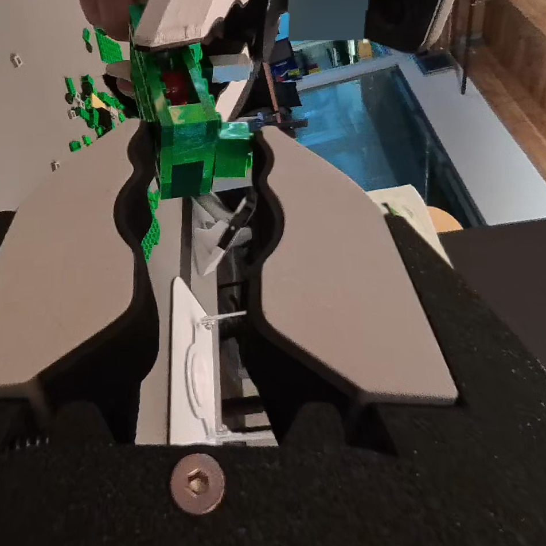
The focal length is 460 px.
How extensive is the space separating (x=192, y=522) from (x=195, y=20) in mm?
127

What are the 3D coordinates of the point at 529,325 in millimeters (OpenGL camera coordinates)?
(292, -47, -634)

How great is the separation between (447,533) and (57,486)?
0.040 meters

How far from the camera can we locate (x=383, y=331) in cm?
7.7

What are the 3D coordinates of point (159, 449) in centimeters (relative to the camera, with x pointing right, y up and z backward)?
(-1.4, -1.9, -5.7)

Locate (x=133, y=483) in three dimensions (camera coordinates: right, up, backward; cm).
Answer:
(-1.6, -2.1, -5.4)

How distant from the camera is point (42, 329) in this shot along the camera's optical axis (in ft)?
0.226

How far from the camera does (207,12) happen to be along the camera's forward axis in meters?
0.130

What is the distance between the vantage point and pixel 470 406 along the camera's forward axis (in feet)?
0.235

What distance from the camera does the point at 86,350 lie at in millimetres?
68

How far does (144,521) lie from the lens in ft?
0.171

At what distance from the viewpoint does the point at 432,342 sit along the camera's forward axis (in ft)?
0.254

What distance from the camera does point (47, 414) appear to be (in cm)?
6.5

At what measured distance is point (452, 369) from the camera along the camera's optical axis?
0.246 ft
